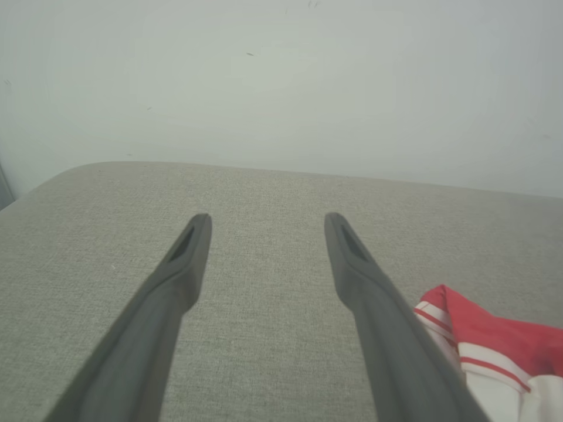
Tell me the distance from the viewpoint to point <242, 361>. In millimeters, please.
approximately 198 millimeters
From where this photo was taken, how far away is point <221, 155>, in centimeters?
approximately 64.3 centimeters
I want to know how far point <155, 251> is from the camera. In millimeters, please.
approximately 278 millimeters
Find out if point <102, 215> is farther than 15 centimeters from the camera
yes
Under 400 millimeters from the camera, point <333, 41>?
no
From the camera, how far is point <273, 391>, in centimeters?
approximately 18.5 centimeters
